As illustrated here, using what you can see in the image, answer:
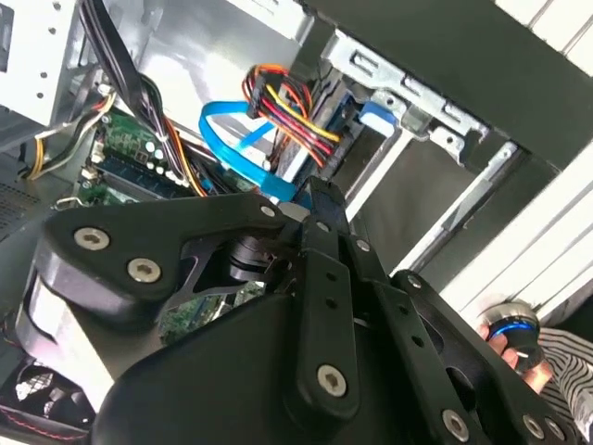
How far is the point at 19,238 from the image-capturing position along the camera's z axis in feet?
0.983

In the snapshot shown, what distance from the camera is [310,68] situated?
0.151 m

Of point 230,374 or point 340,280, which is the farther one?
point 340,280

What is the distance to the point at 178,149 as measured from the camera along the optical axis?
0.276 meters

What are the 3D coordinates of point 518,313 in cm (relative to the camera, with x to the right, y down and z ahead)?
(26.1, 11.0, 42.5)

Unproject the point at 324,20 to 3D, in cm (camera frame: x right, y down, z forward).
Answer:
(1.2, -7.8, 14.2)

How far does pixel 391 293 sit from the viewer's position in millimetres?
103

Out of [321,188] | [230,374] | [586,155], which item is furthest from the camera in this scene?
[586,155]

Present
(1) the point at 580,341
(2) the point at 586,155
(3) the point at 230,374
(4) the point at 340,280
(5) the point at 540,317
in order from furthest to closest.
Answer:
(1) the point at 580,341 → (5) the point at 540,317 → (2) the point at 586,155 → (4) the point at 340,280 → (3) the point at 230,374

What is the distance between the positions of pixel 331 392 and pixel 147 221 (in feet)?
0.183

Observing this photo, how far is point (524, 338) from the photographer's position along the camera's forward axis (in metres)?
0.407

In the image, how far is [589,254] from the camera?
395mm

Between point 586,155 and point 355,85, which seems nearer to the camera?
point 355,85

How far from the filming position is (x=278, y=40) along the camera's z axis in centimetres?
30.0

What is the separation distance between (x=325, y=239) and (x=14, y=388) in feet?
1.141

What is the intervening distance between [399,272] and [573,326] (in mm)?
734

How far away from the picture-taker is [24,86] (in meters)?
0.164

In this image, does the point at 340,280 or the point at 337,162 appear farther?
the point at 337,162

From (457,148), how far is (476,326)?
13.30 inches

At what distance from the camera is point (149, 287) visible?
71 millimetres

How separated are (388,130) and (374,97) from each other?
0.016 metres

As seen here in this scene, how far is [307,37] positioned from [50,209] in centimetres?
29.8

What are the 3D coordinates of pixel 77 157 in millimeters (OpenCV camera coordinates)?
(-207, -59, 346)
